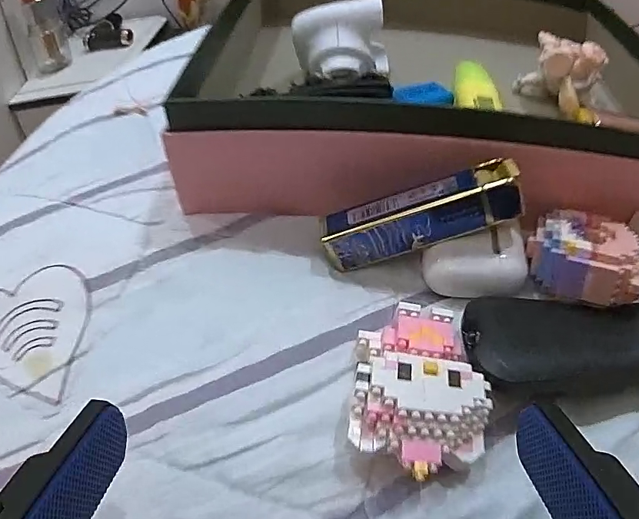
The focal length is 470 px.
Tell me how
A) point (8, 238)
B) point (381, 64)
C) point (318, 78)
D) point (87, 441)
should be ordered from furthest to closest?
point (381, 64), point (318, 78), point (8, 238), point (87, 441)

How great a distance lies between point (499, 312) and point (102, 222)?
0.176 metres

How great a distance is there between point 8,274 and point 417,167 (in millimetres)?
188

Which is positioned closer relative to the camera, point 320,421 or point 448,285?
point 320,421

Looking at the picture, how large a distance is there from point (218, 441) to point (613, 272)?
0.151m

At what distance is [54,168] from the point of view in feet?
0.770

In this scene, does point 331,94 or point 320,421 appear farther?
point 331,94

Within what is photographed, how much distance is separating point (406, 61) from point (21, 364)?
290 millimetres

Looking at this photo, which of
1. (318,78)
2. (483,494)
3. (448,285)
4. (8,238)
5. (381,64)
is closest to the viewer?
(483,494)

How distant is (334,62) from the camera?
0.795 ft

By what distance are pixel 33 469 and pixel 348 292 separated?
13.0 centimetres

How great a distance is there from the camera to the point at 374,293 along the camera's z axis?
0.181 m

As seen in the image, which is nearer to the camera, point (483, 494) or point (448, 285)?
point (483, 494)

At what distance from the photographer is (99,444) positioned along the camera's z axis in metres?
0.092

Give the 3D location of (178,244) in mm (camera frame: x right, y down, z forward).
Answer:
(-60, -7, 197)

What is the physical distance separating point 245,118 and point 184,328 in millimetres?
83

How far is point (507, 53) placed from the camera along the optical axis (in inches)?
12.65

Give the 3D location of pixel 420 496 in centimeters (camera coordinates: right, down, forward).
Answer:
(3.1, 7.2, 12.9)

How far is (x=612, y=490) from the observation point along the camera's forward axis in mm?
67

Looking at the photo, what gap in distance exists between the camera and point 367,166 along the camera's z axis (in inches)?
7.35

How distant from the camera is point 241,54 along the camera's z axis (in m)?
0.282

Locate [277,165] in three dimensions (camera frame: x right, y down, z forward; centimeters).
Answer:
(-1.7, -3.8, 18.9)

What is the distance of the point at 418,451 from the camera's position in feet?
0.409
